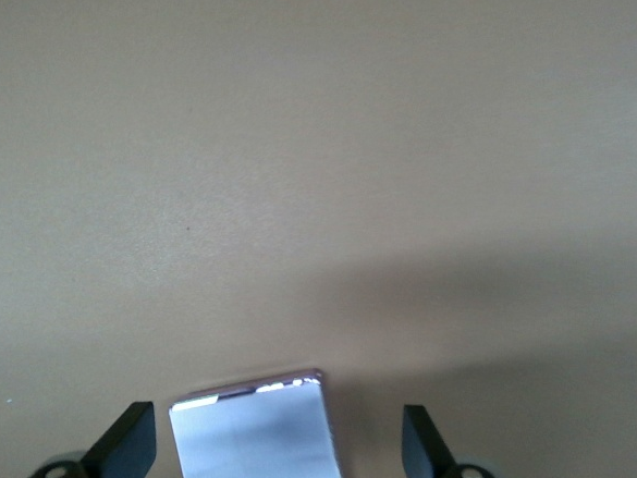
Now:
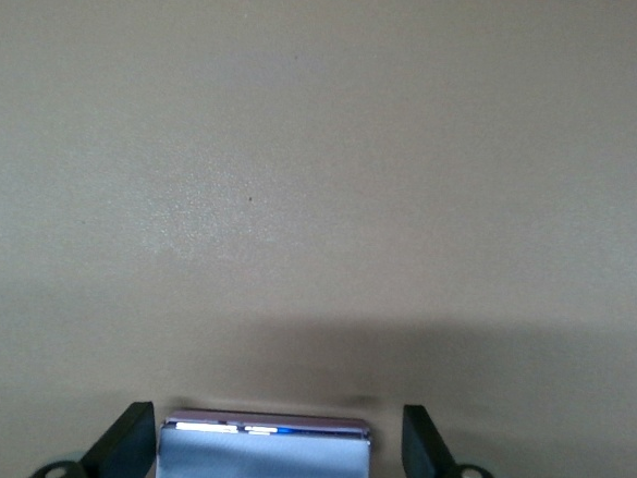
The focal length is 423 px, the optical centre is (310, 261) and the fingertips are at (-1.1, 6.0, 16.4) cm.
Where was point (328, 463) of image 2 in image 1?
[294, 406]
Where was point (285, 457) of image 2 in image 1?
[264, 411]
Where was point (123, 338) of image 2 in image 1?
[128, 356]
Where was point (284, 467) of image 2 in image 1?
[264, 417]
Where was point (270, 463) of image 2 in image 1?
[254, 420]
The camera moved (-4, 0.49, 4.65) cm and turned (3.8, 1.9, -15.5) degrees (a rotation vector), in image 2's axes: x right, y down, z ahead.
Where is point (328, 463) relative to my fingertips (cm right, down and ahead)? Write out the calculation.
Same point in image 1: (294, 406)
Lens distortion: small
With the camera's turn undone = (294, 406) rotated by (-3.8, -1.9, 15.5) degrees = (236, 426)
Shift in x = 236 - 328 = -92 px
Pixels from centre = 236 - 310 = -74 px
Depth = (focal length * move right - pixels from centre * move ahead) / shift = (423 * (-4) - (-74) * 4.65) / (-92) = (-1692 - (-344.1)) / (-92) = -1347.9 / (-92) = 14.7 cm
Right of the camera = (x - centre x) * depth / focal length = (328 - 310) * 14.7 / 423 = 0.6 cm
Down from the camera = (y - centre y) * depth / focal length = (463 - 261) * 14.7 / 423 = 7.0 cm
Offset = (right, down, depth) - fingertips = (0.6, 7.0, 14.7) - (-1.1, 6.0, 16.4) = (1.7, 1.0, -1.7) cm
Would closing now pinch that exact spot? yes
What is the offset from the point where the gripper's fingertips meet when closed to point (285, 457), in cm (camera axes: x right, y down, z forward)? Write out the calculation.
Same point in image 1: (264, 411)
Lens distortion: small
With the camera's turn undone = (264, 411) rotated by (-3.8, -1.9, 15.5) degrees = (205, 424)
Shift in x = 205 - 285 = -80 px
Pixels from centre = 205 - 310 = -105 px
Depth = (focal length * move right - pixels from centre * move ahead) / shift = (423 * (-4) - (-105) * 4.65) / (-80) = (-1692 - (-488.25)) / (-80) = -1203.75 / (-80) = 15.0 cm
Right of the camera = (x - centre x) * depth / focal length = (285 - 310) * 15.0 / 423 = -0.9 cm
Down from the camera = (y - centre y) * depth / focal length = (457 - 261) * 15.0 / 423 = 7.0 cm
Offset = (right, down, depth) - fingertips = (-0.9, 7.0, 15.0) - (-1.1, 6.0, 16.4) = (0.2, 1.0, -1.4) cm
Would closing now pinch that exact spot? yes
